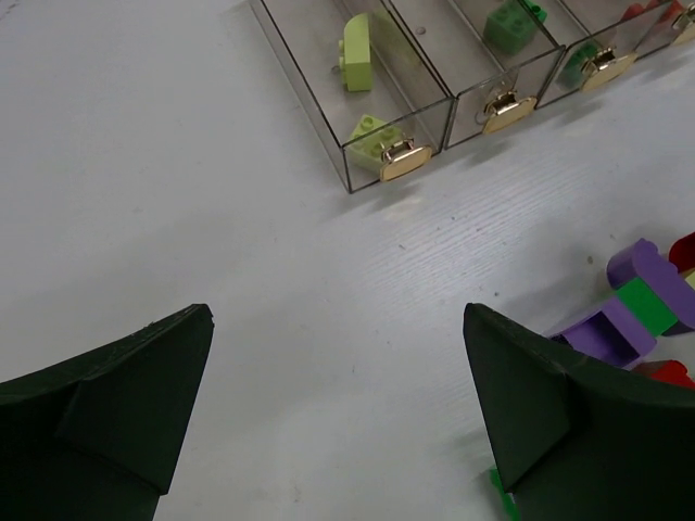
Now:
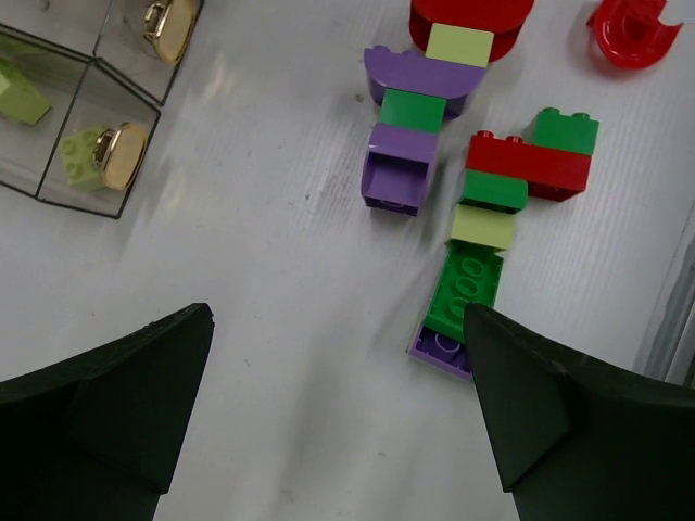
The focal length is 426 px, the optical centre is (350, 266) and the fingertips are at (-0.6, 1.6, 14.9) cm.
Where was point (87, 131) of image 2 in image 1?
[389, 127]
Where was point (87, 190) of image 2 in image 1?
[350, 159]
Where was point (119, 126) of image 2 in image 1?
[423, 145]
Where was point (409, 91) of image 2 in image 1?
[654, 293]
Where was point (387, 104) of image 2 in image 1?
[628, 288]
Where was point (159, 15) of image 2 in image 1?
[508, 102]
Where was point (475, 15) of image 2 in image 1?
out of view
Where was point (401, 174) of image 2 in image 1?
[604, 342]
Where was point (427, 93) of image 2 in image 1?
[666, 305]
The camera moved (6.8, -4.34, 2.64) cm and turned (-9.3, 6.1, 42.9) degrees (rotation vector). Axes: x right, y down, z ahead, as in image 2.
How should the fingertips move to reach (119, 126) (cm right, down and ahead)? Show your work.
In image 1: (423, 145)
Lens distortion: small
With the camera's turn undone = (423, 145) rotated by (9.3, -6.1, -42.9) degrees = (250, 70)
Shift in x = 250 - 119 = 131 px
Pixels from centre = 250 - 350 = -100 px
Depth = (focal length * move right - pixels from centre * move ahead) / shift = (426 * 6.8 - (-100) * 2.64) / 131 = (2896.8 - (-264)) / 131 = 3160.8 / 131 = 24.1 cm
Right of the camera ~ -13.2 cm
Down from the camera ~ -8.0 cm
From the fingertips = (right, down, depth) - fingertips = (-13.2, -8.0, 24.1) - (-0.6, 1.6, 14.9) = (-12.6, -9.6, 9.2) cm
Between the fingers? no
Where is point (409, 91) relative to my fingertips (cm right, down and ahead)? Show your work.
In image 1: (654, 293)
Lens distortion: small
With the camera's turn undone = (654, 293) rotated by (9.3, -6.1, -42.9) degrees = (520, 36)
Shift in x = 520 - 409 = 111 px
Pixels from centre = 520 - 350 = 170 px
Depth = (focal length * move right - pixels from centre * move ahead) / shift = (426 * 6.8 - 170 * 2.64) / 111 = (2896.8 - 448.8) / 111 = 2448 / 111 = 22.1 cm
Right of the camera = (x - centre x) * depth / focal length = (409 - 350) * 22.1 / 426 = 3.1 cm
Down from the camera = (y - centre y) * depth / focal length = (91 - 266) * 22.1 / 426 = -9.1 cm
From the fingertips = (right, down, depth) - fingertips = (3.1, -9.1, 22.1) - (-0.6, 1.6, 14.9) = (3.7, -10.7, 7.2) cm
Between the fingers? no
